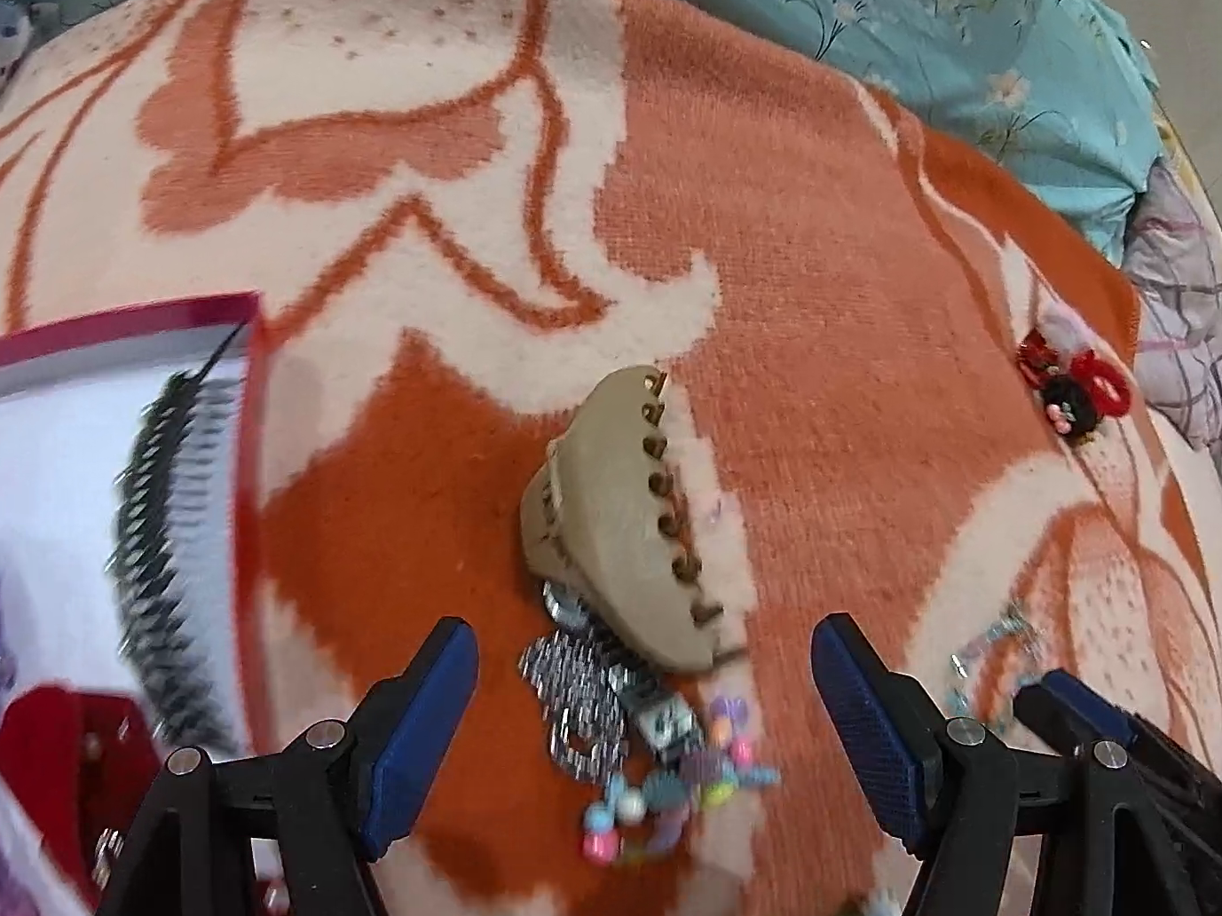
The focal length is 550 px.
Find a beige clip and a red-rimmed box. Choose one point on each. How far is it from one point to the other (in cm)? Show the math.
Beige clip: pixel (628, 529), depth ≈ 16.8 cm
Red-rimmed box: pixel (247, 493), depth ≈ 13.7 cm
Gap in the image plane ≈ 11.8 cm
Depth gap = 16.8 − 13.7 = 3.1 cm
Distance = √(gap in the image plane² + depth gap²) = √(11.8² + 3.1²) = 12.2 cm
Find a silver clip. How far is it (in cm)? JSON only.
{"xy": [579, 693], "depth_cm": 16.5}
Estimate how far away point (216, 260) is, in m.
0.16
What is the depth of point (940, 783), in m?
0.06
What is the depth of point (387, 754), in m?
0.07
